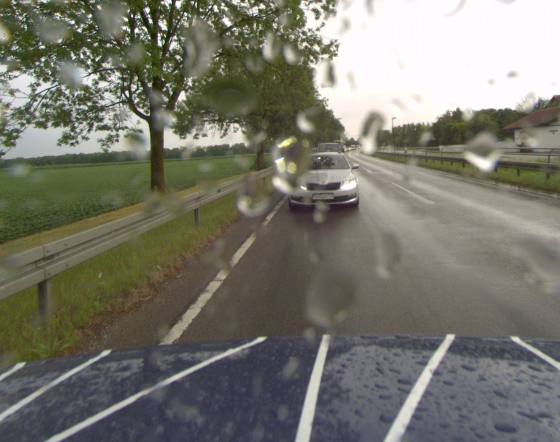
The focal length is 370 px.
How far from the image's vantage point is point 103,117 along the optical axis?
1690 cm

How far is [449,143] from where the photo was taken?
51136mm

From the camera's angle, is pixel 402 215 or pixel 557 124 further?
pixel 557 124

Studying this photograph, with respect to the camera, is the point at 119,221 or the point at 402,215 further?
the point at 119,221

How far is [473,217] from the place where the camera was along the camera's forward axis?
25.4 ft

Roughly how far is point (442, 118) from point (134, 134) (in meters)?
64.0

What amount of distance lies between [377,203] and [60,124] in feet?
38.8

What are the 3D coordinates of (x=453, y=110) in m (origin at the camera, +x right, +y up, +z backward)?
(33.47, 20.91, -64.38)

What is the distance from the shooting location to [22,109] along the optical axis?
1199 cm

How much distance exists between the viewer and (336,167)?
36.4ft

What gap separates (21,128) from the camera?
11.6m

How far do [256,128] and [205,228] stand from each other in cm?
2362

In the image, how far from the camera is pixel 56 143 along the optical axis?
45.1 ft

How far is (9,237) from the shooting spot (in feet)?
49.2

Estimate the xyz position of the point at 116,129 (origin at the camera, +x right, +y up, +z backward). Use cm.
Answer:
(-738, 430, -1757)

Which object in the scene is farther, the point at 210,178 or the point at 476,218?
the point at 210,178

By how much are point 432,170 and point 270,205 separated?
15.7m

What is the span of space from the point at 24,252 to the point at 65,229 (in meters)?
4.03

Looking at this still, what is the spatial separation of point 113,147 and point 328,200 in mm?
12129

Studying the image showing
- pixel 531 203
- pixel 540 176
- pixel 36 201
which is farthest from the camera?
pixel 36 201

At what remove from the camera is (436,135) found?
63241 mm

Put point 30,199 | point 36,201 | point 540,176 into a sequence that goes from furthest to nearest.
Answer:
point 30,199
point 36,201
point 540,176

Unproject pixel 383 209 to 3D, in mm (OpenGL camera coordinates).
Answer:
(2775, 302, -9474)
